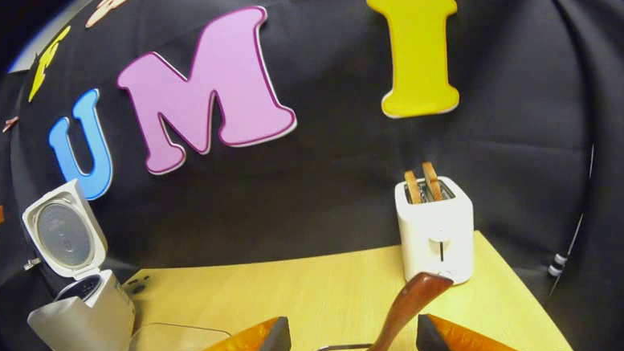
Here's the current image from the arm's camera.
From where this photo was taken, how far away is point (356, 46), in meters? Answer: 0.386 meters
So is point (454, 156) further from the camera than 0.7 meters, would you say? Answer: No
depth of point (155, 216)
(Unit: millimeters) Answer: 576 millimeters
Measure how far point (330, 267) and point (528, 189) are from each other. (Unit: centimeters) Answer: 48.4 centimeters
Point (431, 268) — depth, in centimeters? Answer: 34.1 centimeters
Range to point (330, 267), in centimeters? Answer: 53.2 centimeters
